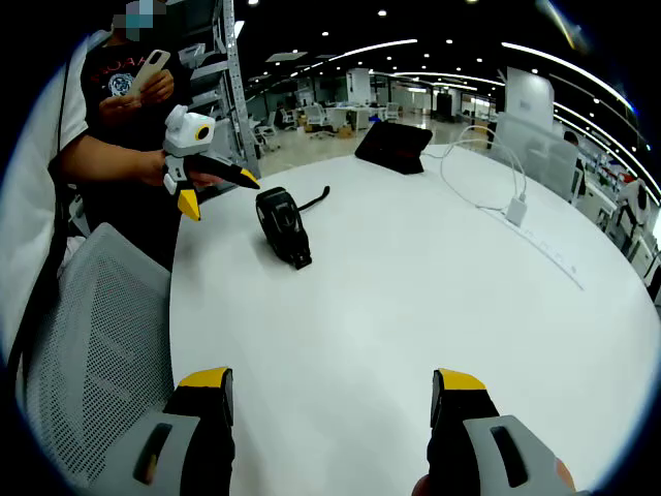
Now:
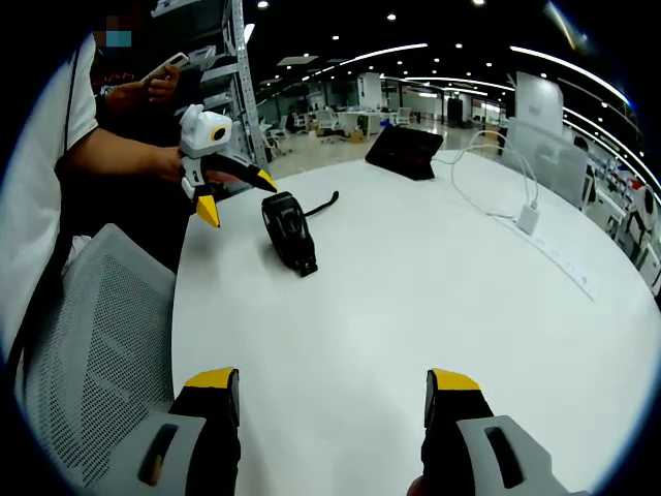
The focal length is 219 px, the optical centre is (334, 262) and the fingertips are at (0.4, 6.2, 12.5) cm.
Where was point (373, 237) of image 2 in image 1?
[365, 230]
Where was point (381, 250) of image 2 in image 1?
[373, 243]
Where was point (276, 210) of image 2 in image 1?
[270, 205]
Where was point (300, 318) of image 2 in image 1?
[295, 311]
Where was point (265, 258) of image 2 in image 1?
[260, 253]
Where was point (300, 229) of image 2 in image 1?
[294, 224]
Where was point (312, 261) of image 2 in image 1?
[307, 254]
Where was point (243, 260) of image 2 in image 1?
[237, 256]
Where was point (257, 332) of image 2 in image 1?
[254, 326]
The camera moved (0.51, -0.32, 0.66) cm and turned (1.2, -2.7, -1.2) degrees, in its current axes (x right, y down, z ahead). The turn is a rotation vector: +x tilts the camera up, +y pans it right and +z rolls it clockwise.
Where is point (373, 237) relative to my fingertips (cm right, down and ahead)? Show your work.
In image 1: (365, 230)
Lens distortion: small
Corrected for the turn = (365, 230) rotated by (-1.2, 2.7, 1.2) degrees = (376, 235)
Shift in x = 376 - 373 = 3 px, too small to triangulate
Estimated depth ≈ 32.5 cm
Right of the camera ≈ 5.9 cm
Down from the camera ≈ -3.9 cm
Offset = (right, down, depth) - fingertips = (5.9, -3.9, 32.5) - (0.4, 6.2, 12.5) = (5.5, -10.1, 20.0) cm
If I closed now, would that point be between the fingertips? no
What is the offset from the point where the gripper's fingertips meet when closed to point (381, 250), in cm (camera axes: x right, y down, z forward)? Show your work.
In image 1: (373, 243)
Lens distortion: small
Corrected for the turn = (373, 243) rotated by (-1.2, 2.7, 1.2) degrees = (384, 248)
Shift in x = 384 - 381 = 3 px, too small to triangulate
Estimated depth ≈ 30.0 cm
Right of the camera ≈ 6.6 cm
Down from the camera ≈ -1.7 cm
Offset = (right, down, depth) - fingertips = (6.6, -1.7, 30.0) - (0.4, 6.2, 12.5) = (6.2, -7.9, 17.5) cm
If I closed now, would that point be between the fingertips? no
